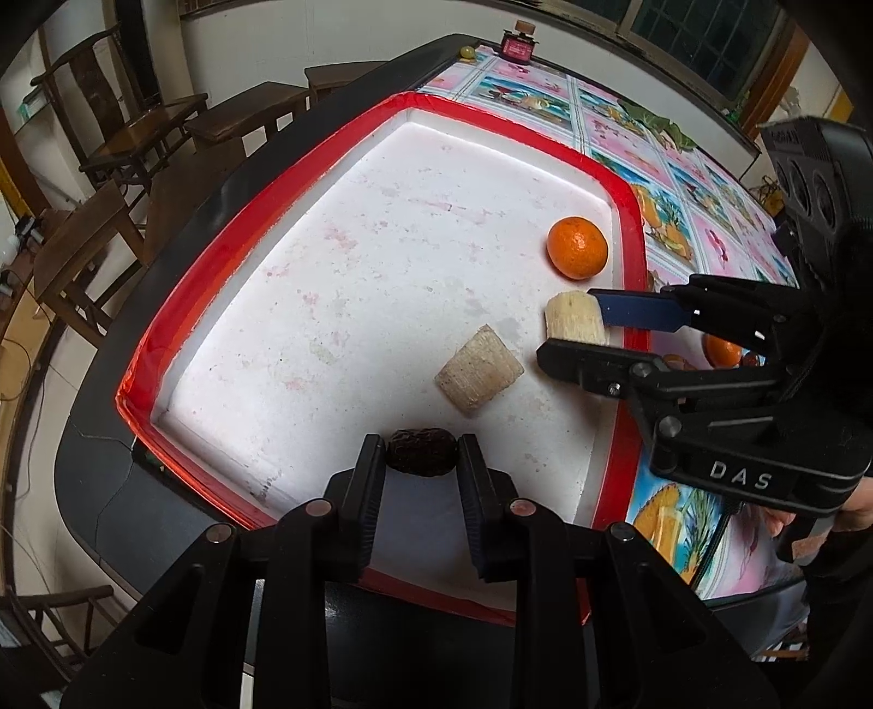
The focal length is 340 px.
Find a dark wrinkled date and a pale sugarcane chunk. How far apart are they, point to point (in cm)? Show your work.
Dark wrinkled date: at (421, 461), depth ~ 11.6 cm
Pale sugarcane chunk: at (479, 376), depth ~ 11.7 cm
Difference across the image ~ 3.7 cm
Depth difference = 11.7 - 11.6 = 0.1 cm
Distance = sqrt(difference across the image**2 + depth difference**2) = sqrt(3.7**2 + 0.1**2) = 3.7 cm
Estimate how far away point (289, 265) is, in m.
0.161
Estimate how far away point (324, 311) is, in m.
0.152
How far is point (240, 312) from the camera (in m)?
0.147
